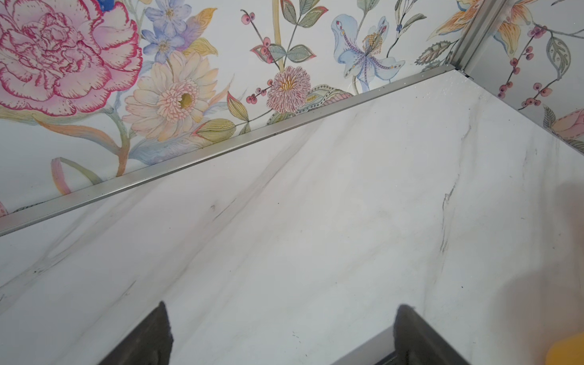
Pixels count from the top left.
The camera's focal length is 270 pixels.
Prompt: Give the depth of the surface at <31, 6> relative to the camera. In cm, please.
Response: That's 23.5 centimetres.

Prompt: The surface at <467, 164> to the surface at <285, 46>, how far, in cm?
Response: It comes to 34.2 centimetres.

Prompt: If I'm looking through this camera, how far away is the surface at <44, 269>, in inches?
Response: 11.7 inches or so.

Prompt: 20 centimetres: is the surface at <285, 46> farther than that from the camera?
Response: Yes

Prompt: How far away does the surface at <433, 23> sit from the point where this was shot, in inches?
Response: Roughly 21.6 inches from the viewpoint.

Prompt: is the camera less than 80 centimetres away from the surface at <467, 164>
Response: Yes

